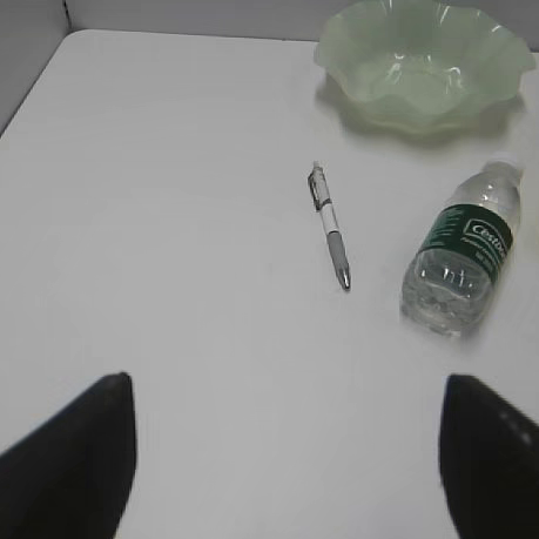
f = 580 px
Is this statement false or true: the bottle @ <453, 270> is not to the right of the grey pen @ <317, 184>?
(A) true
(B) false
B
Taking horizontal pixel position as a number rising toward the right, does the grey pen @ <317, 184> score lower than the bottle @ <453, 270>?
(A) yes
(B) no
A
